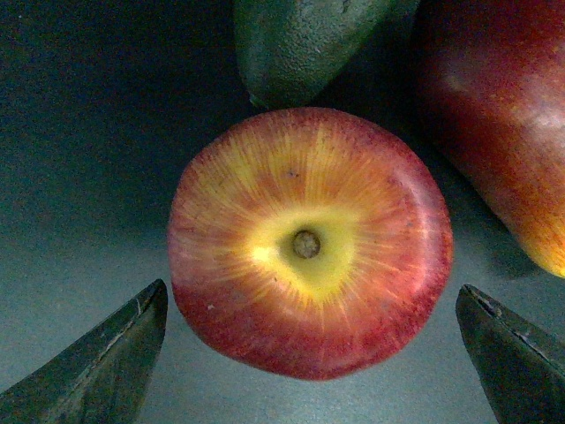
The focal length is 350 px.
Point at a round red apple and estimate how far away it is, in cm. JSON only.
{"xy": [309, 244], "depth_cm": 8.2}
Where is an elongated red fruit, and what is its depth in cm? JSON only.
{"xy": [503, 116], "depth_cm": 10.5}
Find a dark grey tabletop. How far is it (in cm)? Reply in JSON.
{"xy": [89, 132], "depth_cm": 13.7}
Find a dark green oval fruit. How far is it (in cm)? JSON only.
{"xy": [300, 44], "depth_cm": 10.4}
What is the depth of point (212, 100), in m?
0.140
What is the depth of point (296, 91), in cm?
11.5
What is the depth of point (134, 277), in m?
0.142
